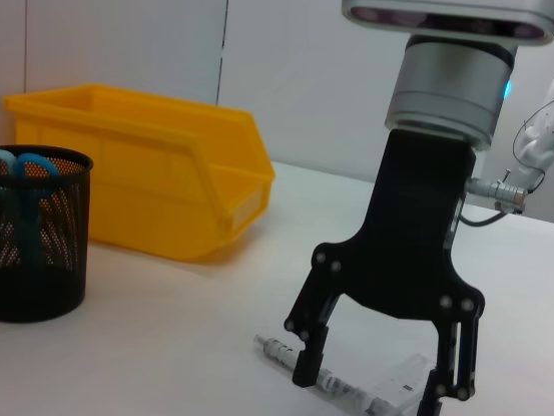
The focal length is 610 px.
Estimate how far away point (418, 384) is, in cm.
40.3
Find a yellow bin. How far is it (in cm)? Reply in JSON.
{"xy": [182, 174], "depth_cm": 50.7}
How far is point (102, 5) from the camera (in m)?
0.654
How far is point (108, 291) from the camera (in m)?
0.473
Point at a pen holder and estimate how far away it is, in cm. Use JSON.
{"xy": [28, 220], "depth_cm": 39.5}
